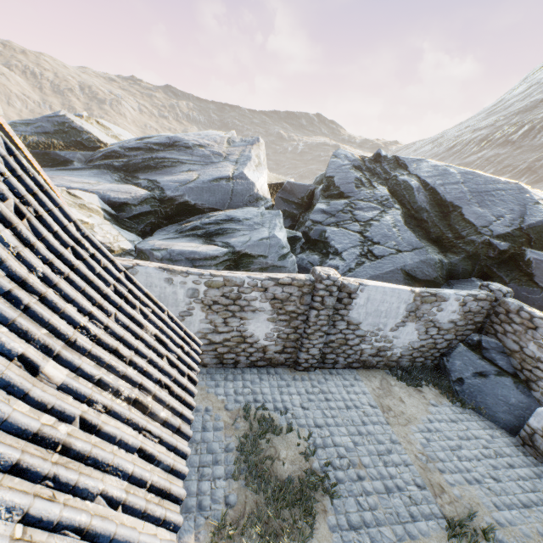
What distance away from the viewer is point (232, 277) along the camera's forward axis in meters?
6.94

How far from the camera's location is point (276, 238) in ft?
37.6

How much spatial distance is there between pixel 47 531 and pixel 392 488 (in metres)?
6.30

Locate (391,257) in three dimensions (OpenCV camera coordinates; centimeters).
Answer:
(471, -55, 1066)

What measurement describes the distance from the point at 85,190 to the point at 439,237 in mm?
16617

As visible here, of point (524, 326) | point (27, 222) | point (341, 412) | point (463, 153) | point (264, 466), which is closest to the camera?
point (27, 222)

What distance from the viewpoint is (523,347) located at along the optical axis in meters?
7.94

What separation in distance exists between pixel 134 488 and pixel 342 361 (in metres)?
7.42

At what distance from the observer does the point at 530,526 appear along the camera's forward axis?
5.38m

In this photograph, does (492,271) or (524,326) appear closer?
(524,326)

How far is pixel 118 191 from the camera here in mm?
13234

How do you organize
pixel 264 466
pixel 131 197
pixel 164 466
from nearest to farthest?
pixel 164 466 < pixel 264 466 < pixel 131 197

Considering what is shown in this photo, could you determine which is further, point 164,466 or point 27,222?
point 27,222

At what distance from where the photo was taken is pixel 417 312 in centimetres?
838

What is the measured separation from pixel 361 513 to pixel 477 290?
24.2 feet

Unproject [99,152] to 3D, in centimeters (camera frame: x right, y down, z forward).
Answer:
(-1218, -845, 1925)

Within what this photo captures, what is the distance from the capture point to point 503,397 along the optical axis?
311 inches

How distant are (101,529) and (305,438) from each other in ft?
17.3

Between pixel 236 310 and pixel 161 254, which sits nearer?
pixel 236 310

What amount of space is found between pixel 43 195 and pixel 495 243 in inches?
529

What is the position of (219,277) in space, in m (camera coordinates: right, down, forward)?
(-1.32, 0.16, 6.86)

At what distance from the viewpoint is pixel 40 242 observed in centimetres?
267

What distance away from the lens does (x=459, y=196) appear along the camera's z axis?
41.1 feet
